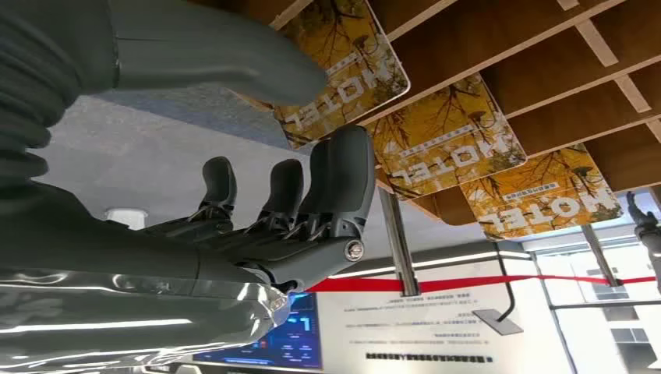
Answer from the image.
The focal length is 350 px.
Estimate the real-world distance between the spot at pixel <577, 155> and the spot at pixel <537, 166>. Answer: 1.4 centimeters
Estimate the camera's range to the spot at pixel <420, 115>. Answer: 13.2 centimeters
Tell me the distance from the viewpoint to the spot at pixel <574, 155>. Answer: 13.3 centimeters
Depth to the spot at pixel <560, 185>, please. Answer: 13.6 centimeters
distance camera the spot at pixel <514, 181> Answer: 14.4 centimeters
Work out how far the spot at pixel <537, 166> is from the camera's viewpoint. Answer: 14.0 centimeters
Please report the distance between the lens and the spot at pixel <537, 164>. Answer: 13.9 centimeters
